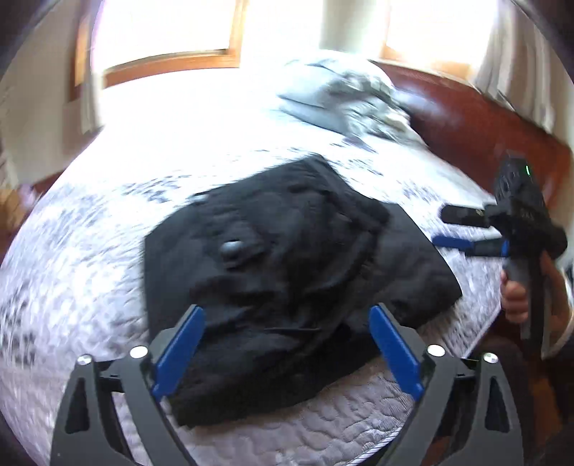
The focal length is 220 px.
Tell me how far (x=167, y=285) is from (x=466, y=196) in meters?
0.97

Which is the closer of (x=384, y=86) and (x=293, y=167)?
(x=293, y=167)

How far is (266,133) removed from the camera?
0.86m

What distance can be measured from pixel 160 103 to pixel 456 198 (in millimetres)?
2165

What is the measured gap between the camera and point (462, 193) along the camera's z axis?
653mm

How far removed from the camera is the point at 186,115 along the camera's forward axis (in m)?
1.11

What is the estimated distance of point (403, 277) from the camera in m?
0.23

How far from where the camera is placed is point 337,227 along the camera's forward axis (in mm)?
200

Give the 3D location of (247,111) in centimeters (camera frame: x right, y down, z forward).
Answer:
(-25.6, -86.6, 123.8)

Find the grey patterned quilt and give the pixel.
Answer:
(71, 273)

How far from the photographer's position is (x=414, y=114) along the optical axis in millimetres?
1137

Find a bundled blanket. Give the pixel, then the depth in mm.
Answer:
[340, 93], 918 mm

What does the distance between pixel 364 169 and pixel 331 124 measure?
52.7 centimetres

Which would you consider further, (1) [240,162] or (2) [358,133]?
(2) [358,133]

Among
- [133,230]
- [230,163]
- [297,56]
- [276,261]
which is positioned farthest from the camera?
[297,56]

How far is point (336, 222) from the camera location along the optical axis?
201 millimetres

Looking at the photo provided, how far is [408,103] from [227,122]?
1240 mm

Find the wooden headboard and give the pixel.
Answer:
[484,121]

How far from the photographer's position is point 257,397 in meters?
0.13

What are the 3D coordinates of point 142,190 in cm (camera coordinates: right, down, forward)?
(-32.5, -11.9, 40.9)
